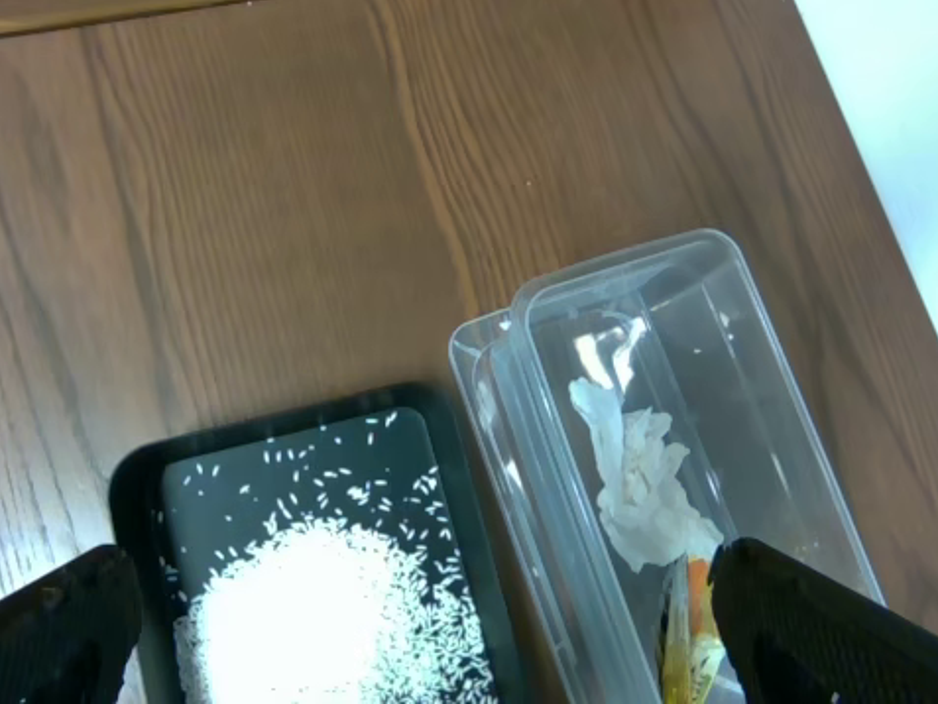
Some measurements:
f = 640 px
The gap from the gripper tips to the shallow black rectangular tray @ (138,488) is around 12.3 inches.
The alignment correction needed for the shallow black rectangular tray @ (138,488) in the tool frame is 6.3 inches left and 6.2 inches down.
